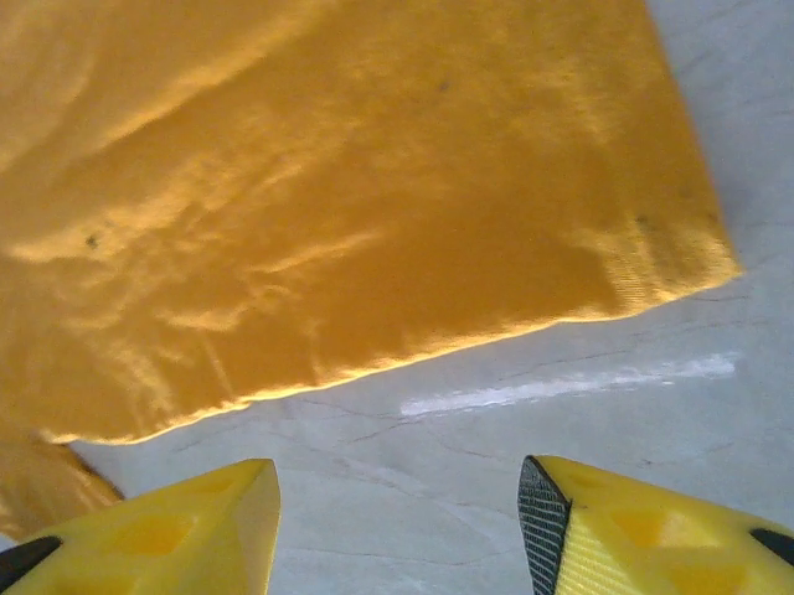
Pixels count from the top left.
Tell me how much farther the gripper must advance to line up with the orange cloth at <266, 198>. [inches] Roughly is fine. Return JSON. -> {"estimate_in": 4}
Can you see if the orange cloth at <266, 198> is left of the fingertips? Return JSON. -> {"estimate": true}
